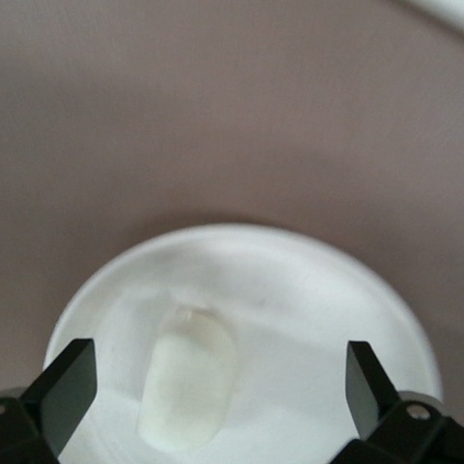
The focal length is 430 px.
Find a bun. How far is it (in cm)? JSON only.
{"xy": [188, 382], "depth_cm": 21.3}
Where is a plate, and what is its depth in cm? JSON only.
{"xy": [332, 299], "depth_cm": 21.3}
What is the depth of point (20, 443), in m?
0.09
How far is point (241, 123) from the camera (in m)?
0.21
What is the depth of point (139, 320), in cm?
22.0
